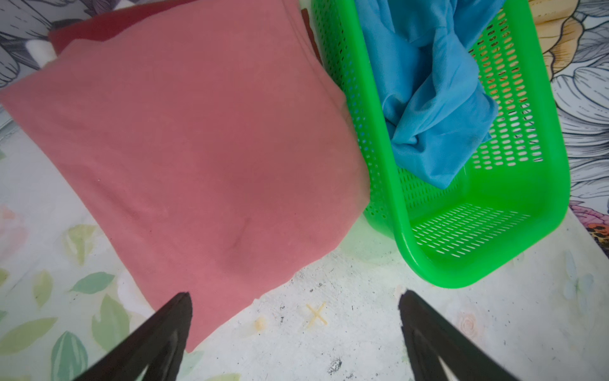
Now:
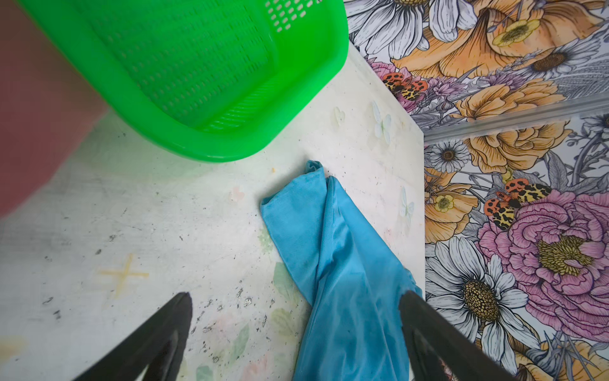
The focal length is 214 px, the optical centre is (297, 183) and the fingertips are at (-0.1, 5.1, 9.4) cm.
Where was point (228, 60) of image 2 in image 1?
[424, 185]
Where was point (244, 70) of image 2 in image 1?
[435, 194]
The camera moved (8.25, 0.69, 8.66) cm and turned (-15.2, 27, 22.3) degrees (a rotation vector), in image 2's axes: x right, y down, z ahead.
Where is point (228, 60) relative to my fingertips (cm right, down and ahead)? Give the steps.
Same point in image 1: (424, 185)
Lens distortion: small
With the camera's turn undone = (424, 185) rotated by (15.2, -27, -22.3) degrees = (298, 105)
Parallax in x = 298 - 228 = 70 px
Pixels from centre = 298 - 297 = 1 px
Depth = (focal length × move right - pixels from centre × move ahead) / parallax = (214 × 8.25 - 1 × 8.66) / 70 = (1765.5 - 8.66) / 70 = 1756.84 / 70 = 25.1 cm
Right of the camera ≈ -8.0 cm
Down from the camera ≈ -13.5 cm
Offset = (right, down, depth) - fingertips = (-8.0, -13.5, 25.1) - (-0.1, 5.1, 9.4) = (-7.9, -18.6, 15.7) cm
Between the fingers? no
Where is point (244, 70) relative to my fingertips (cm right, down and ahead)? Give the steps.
Same point in image 1: (435, 194)
Lens distortion: small
With the camera's turn undone = (435, 194) rotated by (15.2, -27, -22.3) degrees = (308, 110)
Parallax in x = 308 - 244 = 64 px
Pixels from centre = 308 - 297 = 11 px
Depth = (focal length × move right - pixels from centre × move ahead) / parallax = (214 × 8.25 - 11 × 8.66) / 64 = (1765.5 - 95.26) / 64 = 1670.24 / 64 = 26.1 cm
Right of the camera ≈ -6.4 cm
Down from the camera ≈ -12.8 cm
Offset = (right, down, depth) - fingertips = (-6.4, -12.8, 26.1) - (-0.1, 5.1, 9.4) = (-6.3, -17.9, 16.7) cm
Between the fingers? no
